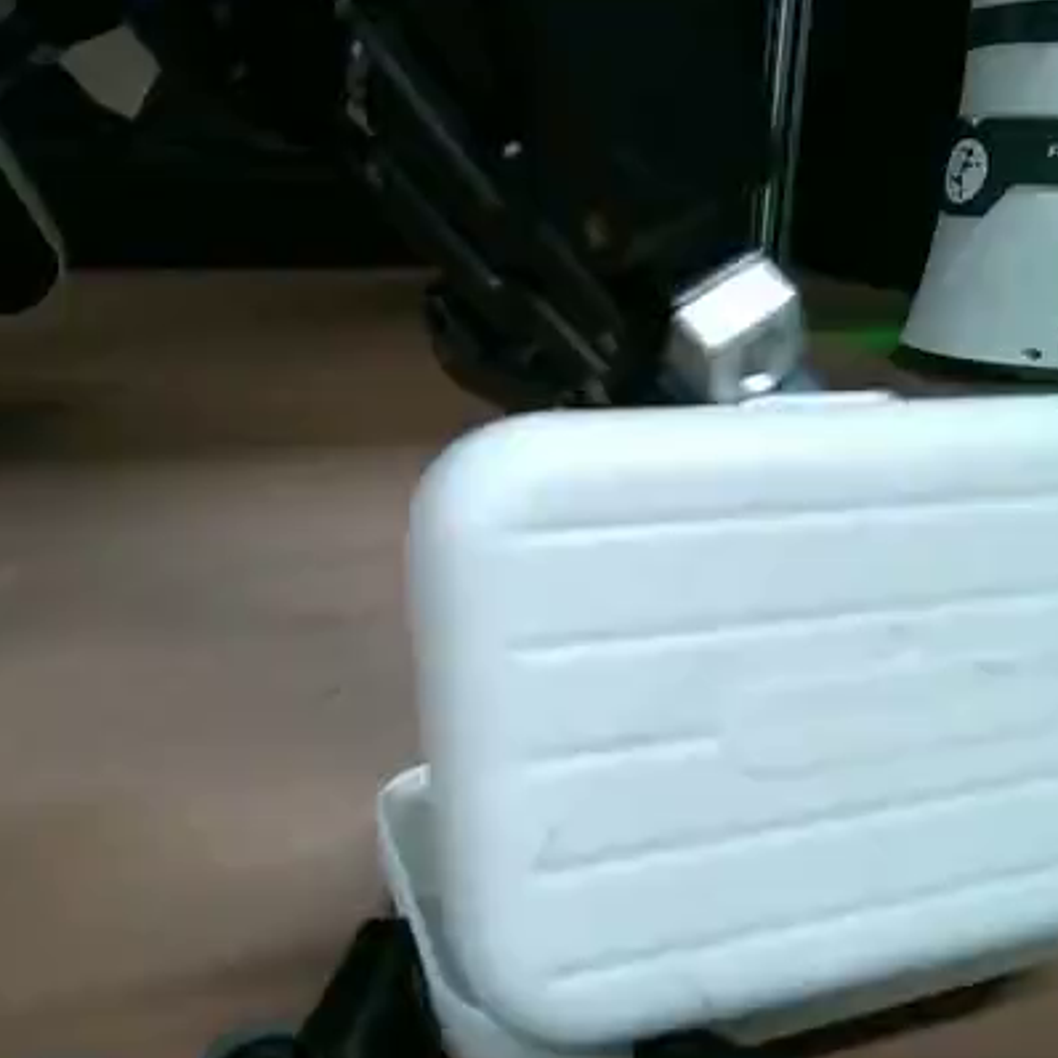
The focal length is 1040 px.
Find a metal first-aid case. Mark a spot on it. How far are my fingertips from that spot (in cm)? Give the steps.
Where the fingertips would meet: at (540, 974), depth ≈ 15.6 cm
Metal first-aid case: at (817, 697), depth ≈ 11.6 cm
Forward = object depth − fingertip depth = 11.6 − 15.6 = -4.0 cm
Right of the fingertips ≈ 3.3 cm
Down from the fingertips ≈ -4.4 cm
Total distance = √(forward² + right² + down²) = √((-4.0)² + 3.3² + (-4.4)²) = 6.8 cm
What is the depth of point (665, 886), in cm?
11.3
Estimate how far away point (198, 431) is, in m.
0.48
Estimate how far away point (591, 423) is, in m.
0.11
